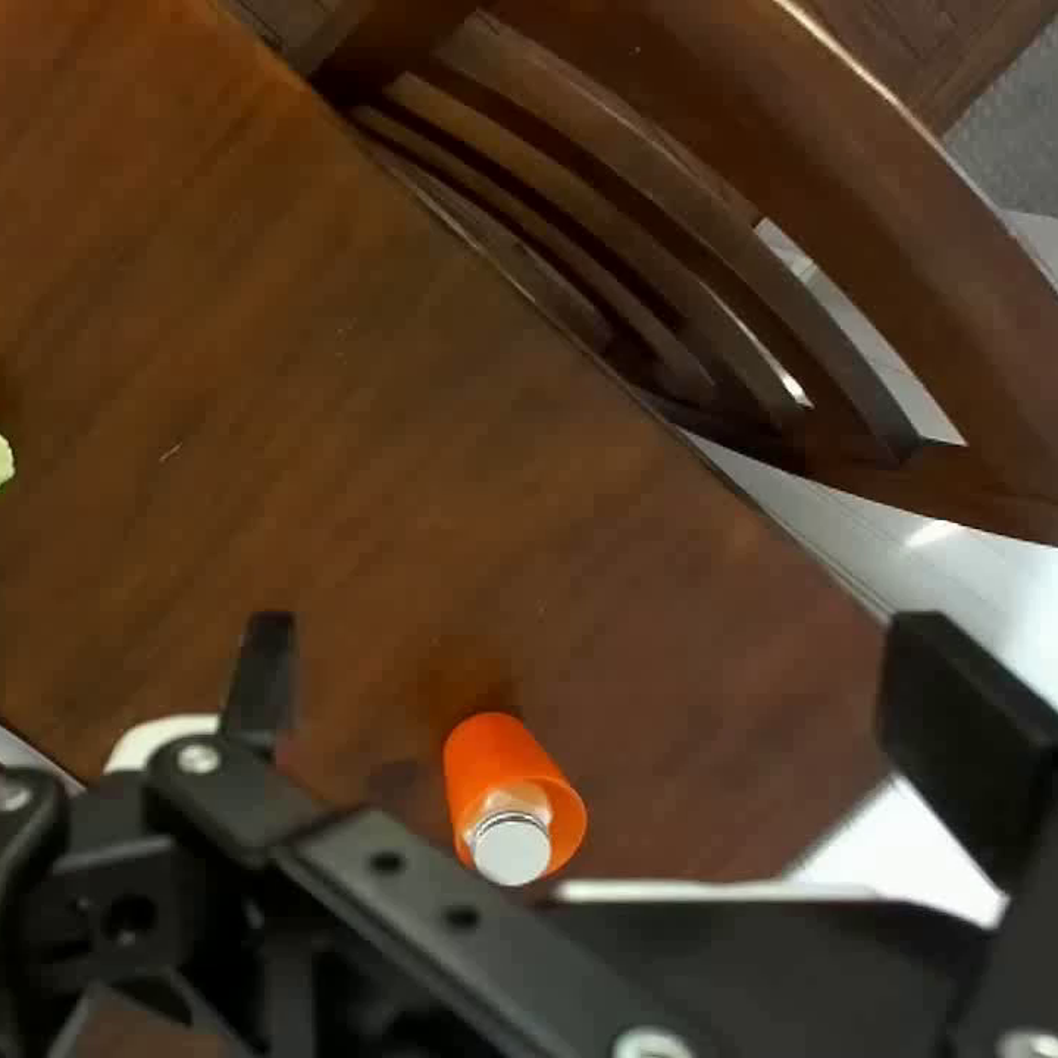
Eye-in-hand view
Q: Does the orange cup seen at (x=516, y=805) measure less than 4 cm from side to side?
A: No
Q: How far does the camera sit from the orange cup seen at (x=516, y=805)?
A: Approximately 23.5 in.
